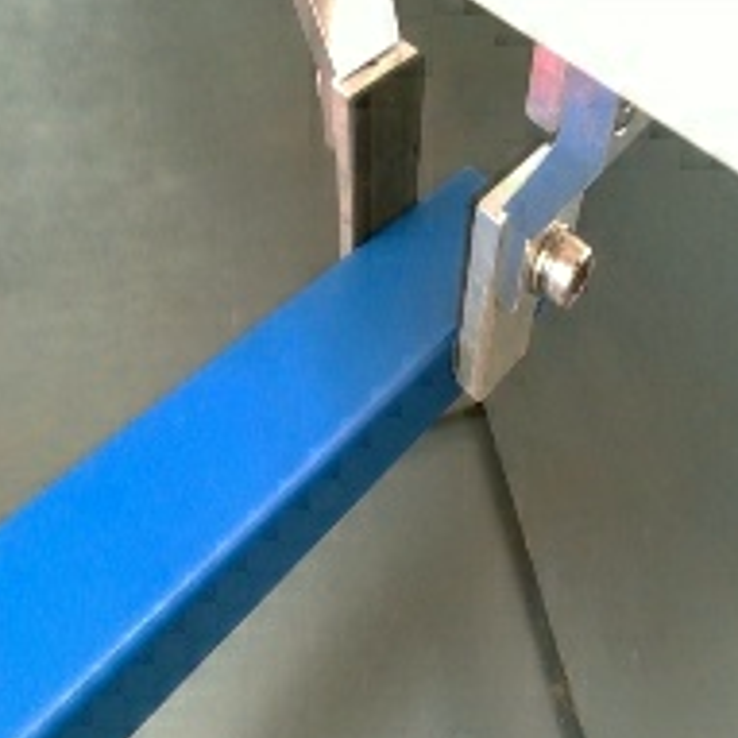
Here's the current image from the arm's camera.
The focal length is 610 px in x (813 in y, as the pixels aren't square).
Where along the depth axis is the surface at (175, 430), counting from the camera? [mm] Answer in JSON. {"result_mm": 131}
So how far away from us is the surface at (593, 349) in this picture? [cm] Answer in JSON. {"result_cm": 24.3}
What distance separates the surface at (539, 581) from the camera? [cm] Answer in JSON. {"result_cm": 23.3}
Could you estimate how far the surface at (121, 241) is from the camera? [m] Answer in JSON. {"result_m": 0.247}
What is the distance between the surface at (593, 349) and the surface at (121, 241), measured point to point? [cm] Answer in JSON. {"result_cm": 19.2}
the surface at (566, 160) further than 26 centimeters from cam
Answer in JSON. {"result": false}
